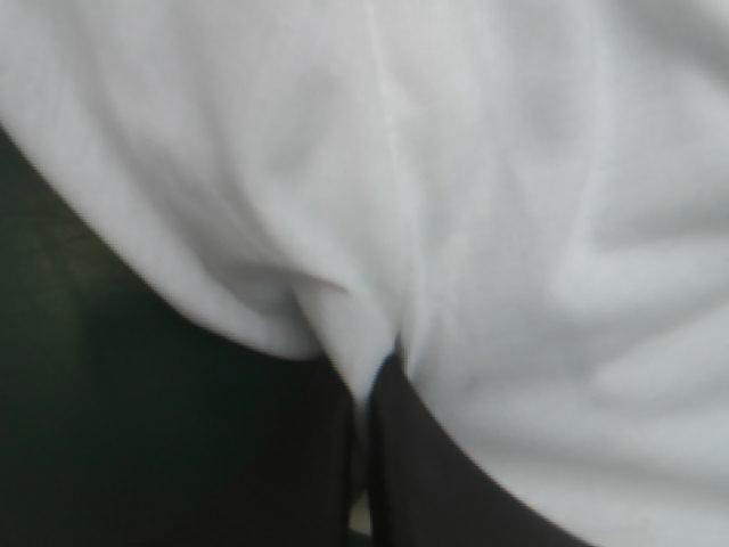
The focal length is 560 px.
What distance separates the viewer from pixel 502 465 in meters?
0.13

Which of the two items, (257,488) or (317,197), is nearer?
(257,488)

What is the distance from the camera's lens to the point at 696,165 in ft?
0.37

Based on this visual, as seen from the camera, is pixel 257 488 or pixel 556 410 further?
pixel 556 410

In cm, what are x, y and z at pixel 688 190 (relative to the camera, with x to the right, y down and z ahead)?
(6.6, -1.1, 11.5)

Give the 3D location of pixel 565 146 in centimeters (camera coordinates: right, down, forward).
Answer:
(4.0, -2.0, 11.1)

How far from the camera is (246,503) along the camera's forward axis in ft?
0.22

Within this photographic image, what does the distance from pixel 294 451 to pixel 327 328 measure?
0.107 feet

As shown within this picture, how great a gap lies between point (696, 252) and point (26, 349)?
0.14 metres

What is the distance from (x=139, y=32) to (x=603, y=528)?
0.481ft

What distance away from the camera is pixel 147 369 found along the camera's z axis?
11.2 cm

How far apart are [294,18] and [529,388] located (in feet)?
0.29

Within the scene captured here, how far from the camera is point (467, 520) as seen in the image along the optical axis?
63 millimetres

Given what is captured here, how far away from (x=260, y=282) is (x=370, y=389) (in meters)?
0.03

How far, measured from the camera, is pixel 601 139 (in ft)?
0.37

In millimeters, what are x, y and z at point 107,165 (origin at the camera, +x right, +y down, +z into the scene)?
(-45, -14, 100)

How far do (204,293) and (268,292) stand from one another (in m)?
0.01

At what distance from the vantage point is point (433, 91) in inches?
4.17

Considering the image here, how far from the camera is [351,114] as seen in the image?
0.10 metres

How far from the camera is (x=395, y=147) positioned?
0.353ft

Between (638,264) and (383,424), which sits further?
(638,264)
